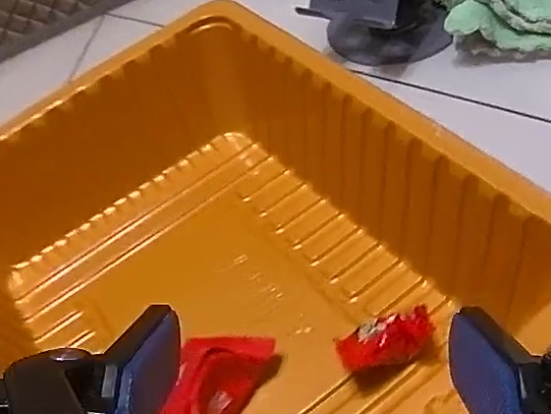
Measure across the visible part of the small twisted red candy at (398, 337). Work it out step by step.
Physical size ~ 3.8 cm
Edge pixels: (339, 356), (432, 327)
Apparent size = sqrt((432 - 339)**2 + (356 - 327)**2) = 97 px
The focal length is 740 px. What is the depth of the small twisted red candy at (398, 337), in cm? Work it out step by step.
Depth = focal length * physical size / apparent size = 740 * 3.8 / 97 = 29.0 cm
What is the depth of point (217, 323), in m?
0.325
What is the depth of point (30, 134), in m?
0.361
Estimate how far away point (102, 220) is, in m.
0.387
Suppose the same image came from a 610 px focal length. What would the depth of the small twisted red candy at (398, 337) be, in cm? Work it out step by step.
Depth = focal length * physical size / apparent size = 610 * 3.8 / 97 = 23.9 cm
